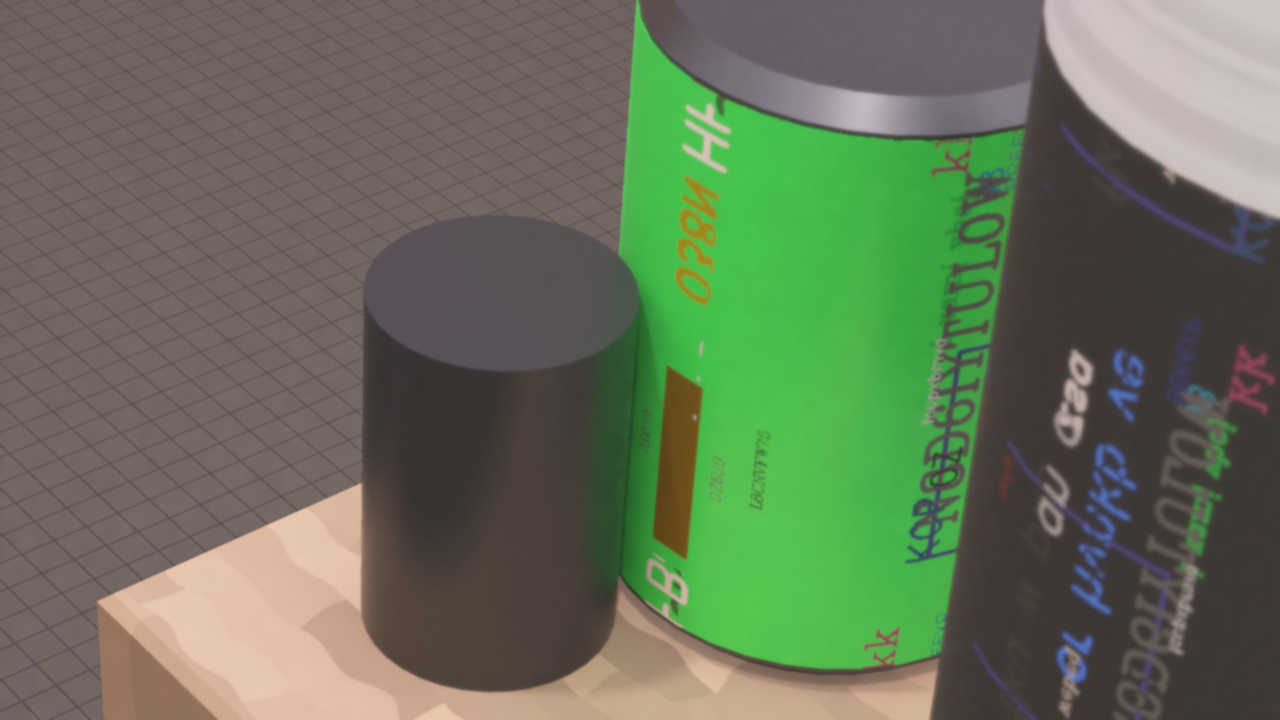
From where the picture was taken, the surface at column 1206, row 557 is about 346 mm away.
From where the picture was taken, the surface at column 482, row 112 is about 2229 mm away.
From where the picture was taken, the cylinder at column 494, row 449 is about 451 mm away.
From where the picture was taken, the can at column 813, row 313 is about 442 mm away.
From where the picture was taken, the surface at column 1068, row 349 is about 350 mm away.
